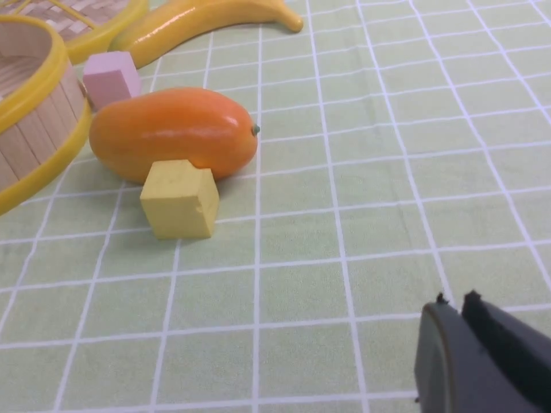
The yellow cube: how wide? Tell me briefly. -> Just about 5.1cm.
